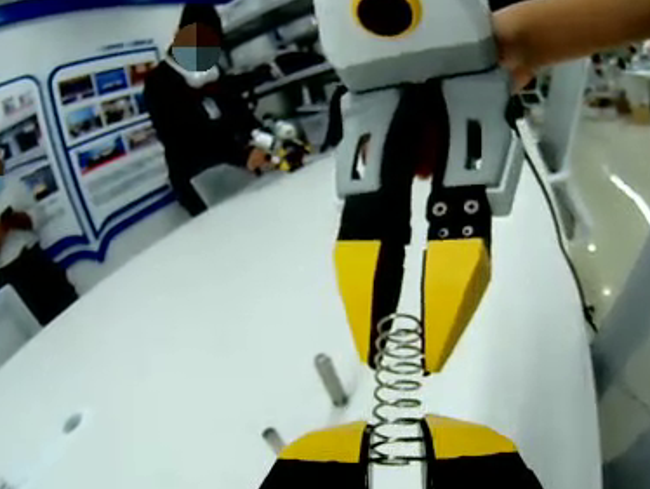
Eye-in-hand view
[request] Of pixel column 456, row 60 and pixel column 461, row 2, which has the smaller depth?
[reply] Pixel column 461, row 2.
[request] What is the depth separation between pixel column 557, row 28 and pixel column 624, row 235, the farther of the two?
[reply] About 52.9 inches.
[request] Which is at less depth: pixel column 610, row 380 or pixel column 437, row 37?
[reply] Pixel column 437, row 37.
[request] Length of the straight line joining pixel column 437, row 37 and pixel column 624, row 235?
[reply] About 83.1 inches.
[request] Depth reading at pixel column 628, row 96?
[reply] About 121.8 inches.
